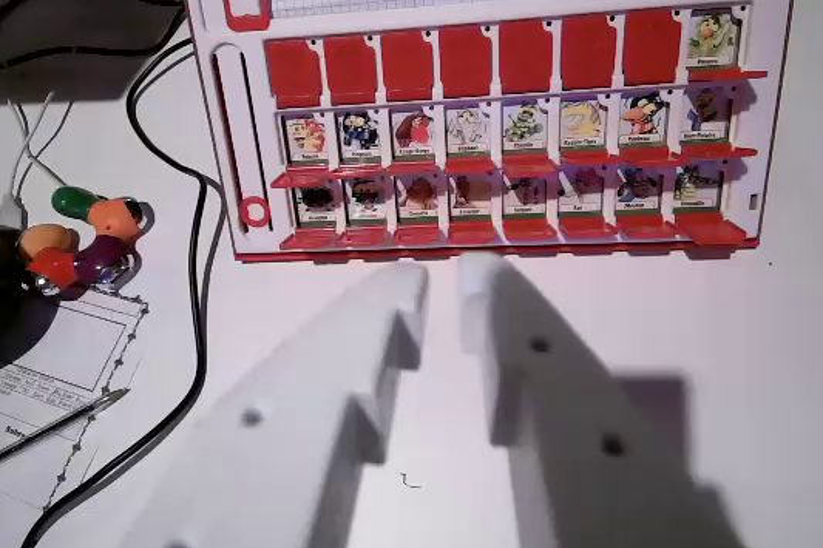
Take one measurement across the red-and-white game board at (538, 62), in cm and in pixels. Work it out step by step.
Real span ≈ 30.8 cm
Opposite edges: (199, 62), (782, 62)
Apparent span = 782 - 199 = 583 px
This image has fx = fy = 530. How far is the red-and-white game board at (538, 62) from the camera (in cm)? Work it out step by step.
Distance from the camera = focal length * real span / apparent span = 530 * 30.8 / 583 = 28.0 cm
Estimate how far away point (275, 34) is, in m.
0.293
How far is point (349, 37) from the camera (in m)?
0.290
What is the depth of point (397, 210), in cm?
32.5
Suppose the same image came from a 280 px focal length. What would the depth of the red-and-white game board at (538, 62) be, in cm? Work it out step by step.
Distance from the camera = focal length * real span / apparent span = 280 * 30.8 / 583 = 14.8 cm
